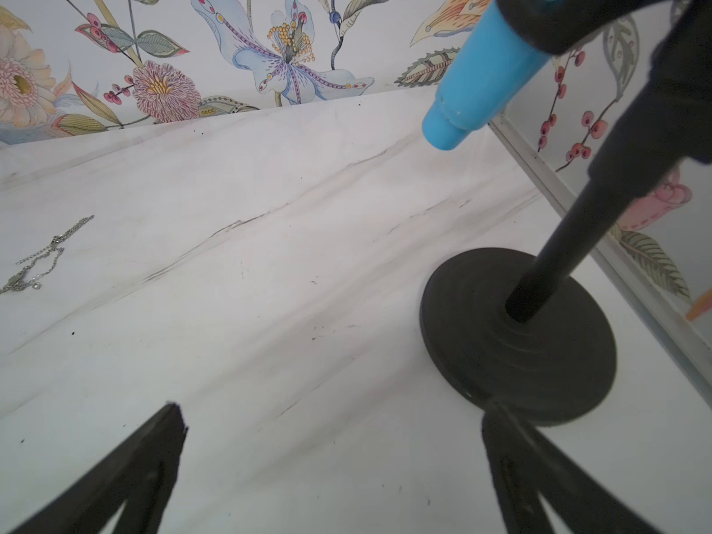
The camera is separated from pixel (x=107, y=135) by 385 mm.
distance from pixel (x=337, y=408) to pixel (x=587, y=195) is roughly 162 mm
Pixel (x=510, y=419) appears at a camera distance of 90 mm.
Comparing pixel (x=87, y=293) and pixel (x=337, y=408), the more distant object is pixel (x=87, y=293).
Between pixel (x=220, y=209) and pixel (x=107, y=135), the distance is 258 mm.
